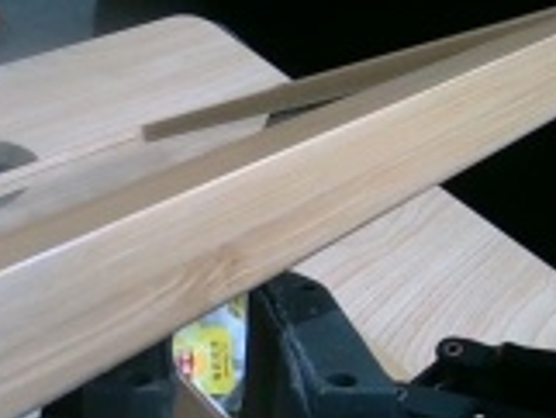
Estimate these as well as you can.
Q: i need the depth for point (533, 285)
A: It's 0.496 m away.
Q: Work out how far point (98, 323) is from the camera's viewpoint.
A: I'd say 0.075 m.
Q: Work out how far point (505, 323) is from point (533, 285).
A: About 0.049 m apart.
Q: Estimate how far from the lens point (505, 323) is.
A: I'd estimate 0.459 m.
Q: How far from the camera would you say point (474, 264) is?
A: 0.490 m from the camera.
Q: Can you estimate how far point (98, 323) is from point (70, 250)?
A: Estimated: 0.008 m.
